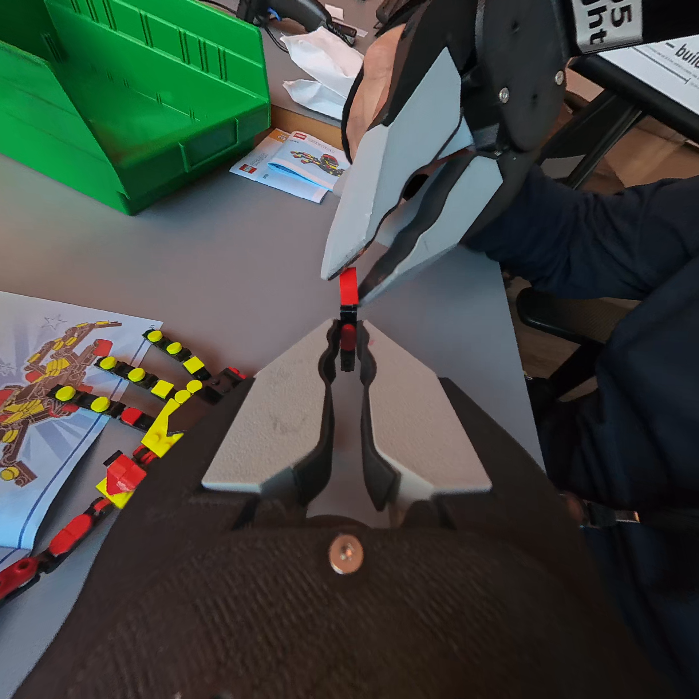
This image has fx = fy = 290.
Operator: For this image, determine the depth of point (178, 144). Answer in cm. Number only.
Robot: 24.0
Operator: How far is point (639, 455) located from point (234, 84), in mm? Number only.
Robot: 527
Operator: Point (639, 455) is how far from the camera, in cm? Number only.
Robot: 24.0
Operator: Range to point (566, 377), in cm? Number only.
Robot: 47.8
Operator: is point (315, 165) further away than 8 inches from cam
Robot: Yep.
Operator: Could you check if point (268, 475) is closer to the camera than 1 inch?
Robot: Nope.
